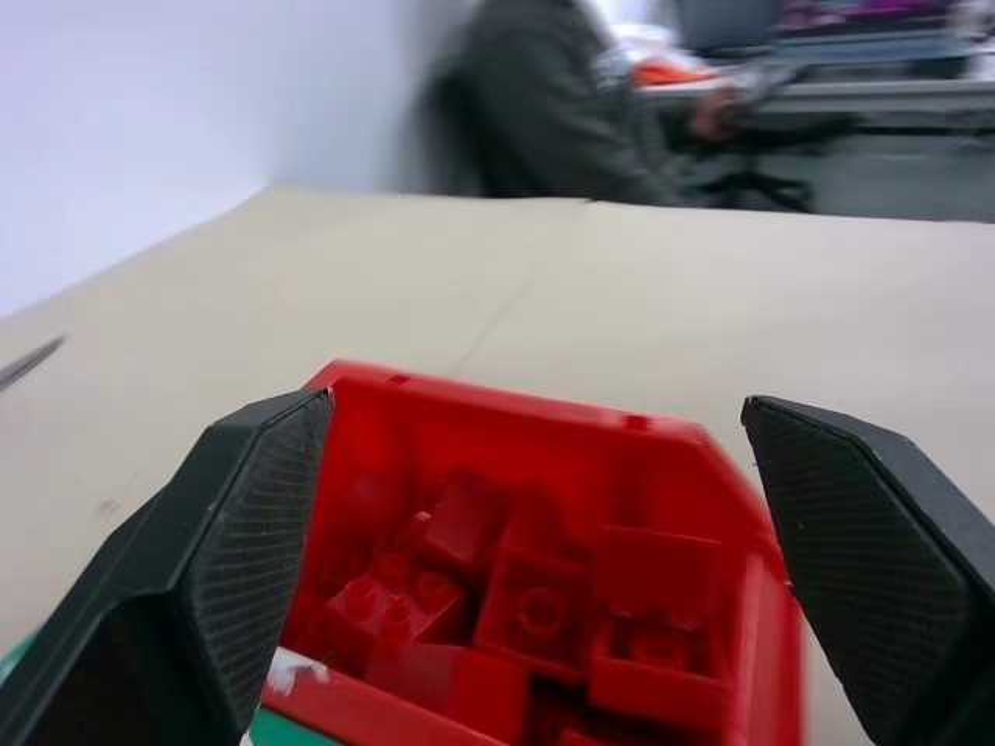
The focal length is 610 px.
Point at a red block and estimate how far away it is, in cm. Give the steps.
Position in the image: (401, 602)
Endpoints: (312, 634), (455, 585)
Apparent size = √((455 − 312)² + (634 − 585)²) = 151 px
True size ≈ 5.1 cm
Distance = focal length × true size ÷ apparent size = 610 × 5.1 ÷ 151 = 20.6 cm
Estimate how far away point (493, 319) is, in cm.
45.1
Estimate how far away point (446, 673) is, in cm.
17.3
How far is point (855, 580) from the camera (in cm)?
7.2
